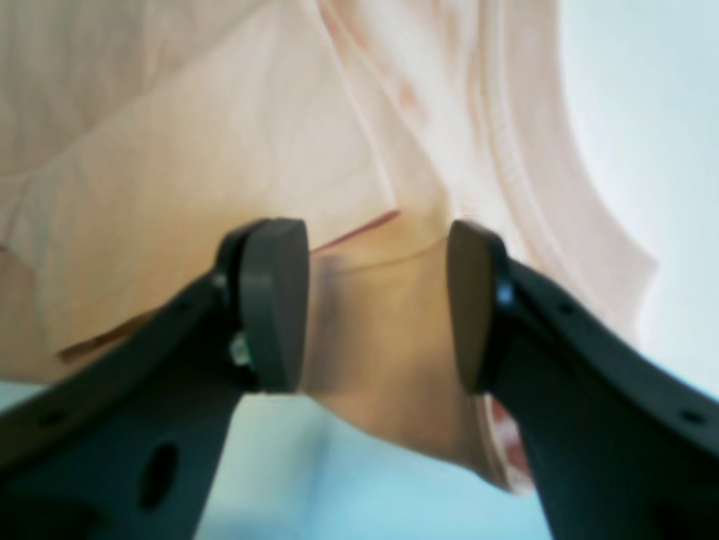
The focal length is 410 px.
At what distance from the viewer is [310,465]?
0.153 m

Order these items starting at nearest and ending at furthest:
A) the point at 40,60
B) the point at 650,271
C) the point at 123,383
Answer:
1. the point at 123,383
2. the point at 650,271
3. the point at 40,60

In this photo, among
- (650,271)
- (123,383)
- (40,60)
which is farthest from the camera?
(40,60)

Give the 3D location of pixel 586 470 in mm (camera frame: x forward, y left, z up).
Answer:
(64, -36, -32)

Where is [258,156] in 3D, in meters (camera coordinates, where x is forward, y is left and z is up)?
(0.151, 0.037, 0.041)

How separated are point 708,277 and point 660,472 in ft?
0.341

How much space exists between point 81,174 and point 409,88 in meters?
0.137

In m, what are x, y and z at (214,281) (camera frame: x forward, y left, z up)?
(0.088, 0.031, -0.002)

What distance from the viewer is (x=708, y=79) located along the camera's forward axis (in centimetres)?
12.9

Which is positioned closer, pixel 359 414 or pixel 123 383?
pixel 123 383

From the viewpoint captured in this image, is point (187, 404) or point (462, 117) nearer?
point (187, 404)

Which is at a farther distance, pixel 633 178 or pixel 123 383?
pixel 633 178

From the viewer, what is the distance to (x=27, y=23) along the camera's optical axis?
0.739 ft

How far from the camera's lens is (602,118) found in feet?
0.453

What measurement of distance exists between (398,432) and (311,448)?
3.5 cm

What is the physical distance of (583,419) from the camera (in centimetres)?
6.4

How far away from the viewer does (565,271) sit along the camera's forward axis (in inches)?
5.24

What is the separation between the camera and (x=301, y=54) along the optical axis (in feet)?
0.525

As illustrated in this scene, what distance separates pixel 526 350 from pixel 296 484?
0.114 m

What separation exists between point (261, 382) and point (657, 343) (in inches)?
4.79

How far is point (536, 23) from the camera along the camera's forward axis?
14.4 centimetres

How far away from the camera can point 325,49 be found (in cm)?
16.1

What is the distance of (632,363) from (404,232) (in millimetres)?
80
